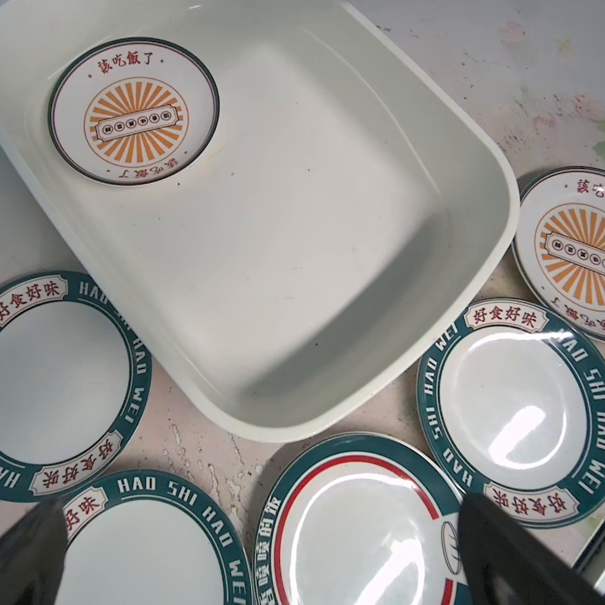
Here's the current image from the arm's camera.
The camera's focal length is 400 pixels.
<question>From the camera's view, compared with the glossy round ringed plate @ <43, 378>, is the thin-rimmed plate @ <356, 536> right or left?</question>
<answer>Right</answer>
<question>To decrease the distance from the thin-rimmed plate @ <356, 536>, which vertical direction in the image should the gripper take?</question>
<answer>Down</answer>
